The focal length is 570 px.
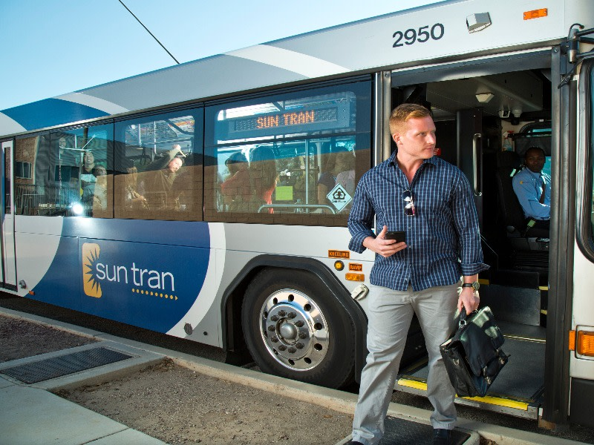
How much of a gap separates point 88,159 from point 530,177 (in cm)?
479

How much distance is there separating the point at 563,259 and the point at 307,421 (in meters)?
1.88

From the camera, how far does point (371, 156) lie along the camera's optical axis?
3.94m

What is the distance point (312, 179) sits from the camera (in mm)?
4340

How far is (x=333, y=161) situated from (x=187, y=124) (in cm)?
169

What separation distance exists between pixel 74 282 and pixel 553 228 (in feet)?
17.4

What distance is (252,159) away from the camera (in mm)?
4734

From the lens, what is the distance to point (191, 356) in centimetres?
503

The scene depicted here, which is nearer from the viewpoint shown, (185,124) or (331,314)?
(331,314)

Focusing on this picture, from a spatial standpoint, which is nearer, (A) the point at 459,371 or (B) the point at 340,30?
(A) the point at 459,371

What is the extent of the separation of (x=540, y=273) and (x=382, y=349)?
3.22 meters

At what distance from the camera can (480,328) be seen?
115 inches

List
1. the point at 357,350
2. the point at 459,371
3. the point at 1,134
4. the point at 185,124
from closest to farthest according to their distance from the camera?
the point at 459,371 < the point at 357,350 < the point at 185,124 < the point at 1,134

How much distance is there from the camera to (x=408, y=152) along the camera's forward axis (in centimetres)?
296

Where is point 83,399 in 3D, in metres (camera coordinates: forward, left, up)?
(4.21, 1.57, -1.30)

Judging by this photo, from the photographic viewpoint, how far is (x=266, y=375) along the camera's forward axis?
4.48m

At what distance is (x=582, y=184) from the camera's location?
3148 mm

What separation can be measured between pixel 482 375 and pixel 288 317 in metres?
1.88

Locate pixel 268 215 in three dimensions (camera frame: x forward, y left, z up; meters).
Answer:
(4.61, 0.23, 0.06)

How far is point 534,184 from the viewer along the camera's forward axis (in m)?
6.07

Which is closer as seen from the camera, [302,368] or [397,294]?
[397,294]

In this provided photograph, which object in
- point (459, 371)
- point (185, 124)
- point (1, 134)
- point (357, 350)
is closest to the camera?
point (459, 371)

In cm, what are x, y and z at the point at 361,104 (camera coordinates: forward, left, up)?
(400, -45, 83)
